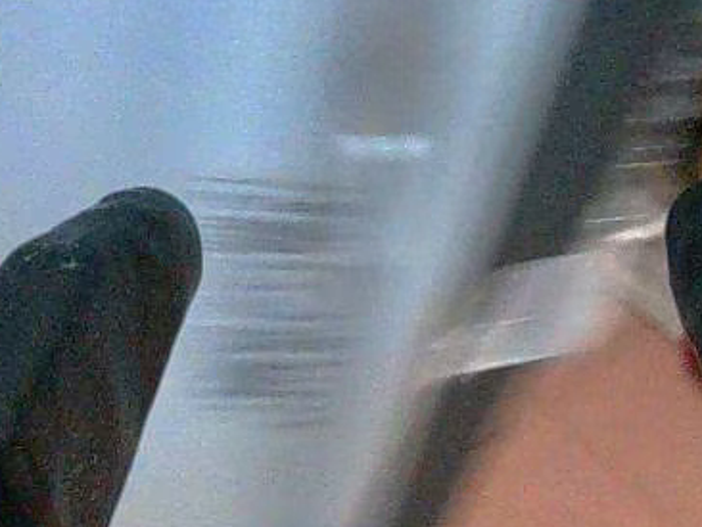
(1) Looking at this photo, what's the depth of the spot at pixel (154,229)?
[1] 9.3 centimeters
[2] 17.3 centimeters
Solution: 1
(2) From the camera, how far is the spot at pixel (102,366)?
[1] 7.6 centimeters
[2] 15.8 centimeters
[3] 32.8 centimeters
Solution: 1
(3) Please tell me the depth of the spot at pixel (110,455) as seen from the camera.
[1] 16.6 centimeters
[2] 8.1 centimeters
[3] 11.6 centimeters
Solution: 2
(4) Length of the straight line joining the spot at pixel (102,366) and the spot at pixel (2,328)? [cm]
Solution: 1.0 centimeters.
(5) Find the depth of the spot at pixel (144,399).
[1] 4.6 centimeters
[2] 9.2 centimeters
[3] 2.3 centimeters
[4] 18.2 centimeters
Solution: 2
